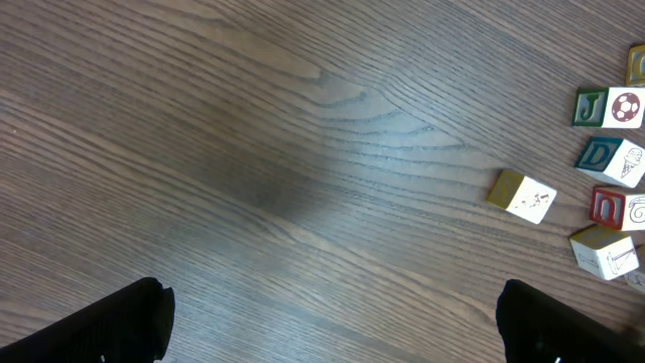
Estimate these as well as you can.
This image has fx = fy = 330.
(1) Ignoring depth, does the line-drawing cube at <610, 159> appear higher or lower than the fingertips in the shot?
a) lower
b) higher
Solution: b
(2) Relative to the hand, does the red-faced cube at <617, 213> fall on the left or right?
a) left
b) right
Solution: b
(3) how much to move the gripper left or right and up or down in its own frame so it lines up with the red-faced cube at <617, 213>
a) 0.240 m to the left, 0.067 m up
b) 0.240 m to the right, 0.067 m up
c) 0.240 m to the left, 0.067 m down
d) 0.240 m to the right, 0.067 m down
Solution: d
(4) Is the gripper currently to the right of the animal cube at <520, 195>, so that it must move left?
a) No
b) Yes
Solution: a
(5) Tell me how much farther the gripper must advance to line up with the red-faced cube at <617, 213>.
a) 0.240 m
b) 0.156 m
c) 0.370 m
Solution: b
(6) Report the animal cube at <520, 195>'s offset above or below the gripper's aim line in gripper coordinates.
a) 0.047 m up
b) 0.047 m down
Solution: b
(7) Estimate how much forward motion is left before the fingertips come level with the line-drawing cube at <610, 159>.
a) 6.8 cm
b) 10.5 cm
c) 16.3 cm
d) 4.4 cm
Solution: c
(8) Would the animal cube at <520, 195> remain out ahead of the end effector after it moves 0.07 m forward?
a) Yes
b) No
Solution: a
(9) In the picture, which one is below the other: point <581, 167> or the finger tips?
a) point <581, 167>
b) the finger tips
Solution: b
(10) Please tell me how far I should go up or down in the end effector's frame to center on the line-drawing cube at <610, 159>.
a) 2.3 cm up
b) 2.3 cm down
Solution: b
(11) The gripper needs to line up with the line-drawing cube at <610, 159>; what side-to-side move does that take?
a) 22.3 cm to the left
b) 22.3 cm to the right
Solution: b
